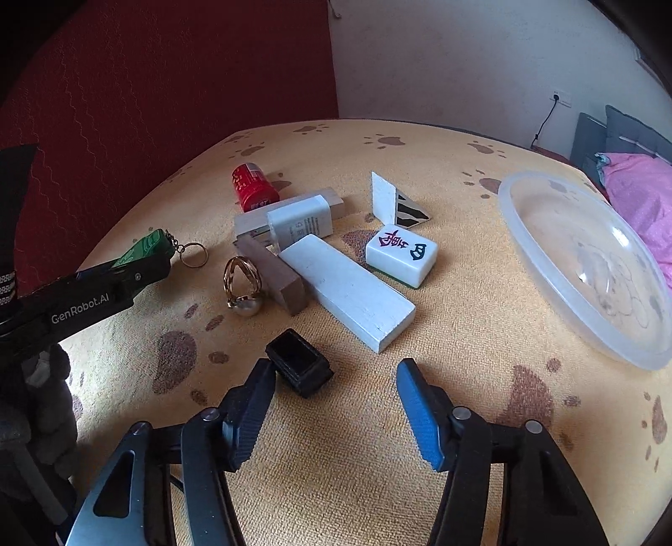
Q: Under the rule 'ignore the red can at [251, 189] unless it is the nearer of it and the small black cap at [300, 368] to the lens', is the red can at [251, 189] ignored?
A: yes
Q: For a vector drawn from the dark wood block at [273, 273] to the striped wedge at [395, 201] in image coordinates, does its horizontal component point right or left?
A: right
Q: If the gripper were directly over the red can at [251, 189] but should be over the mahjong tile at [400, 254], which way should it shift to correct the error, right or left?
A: right
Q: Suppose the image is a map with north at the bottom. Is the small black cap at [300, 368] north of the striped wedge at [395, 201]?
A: yes
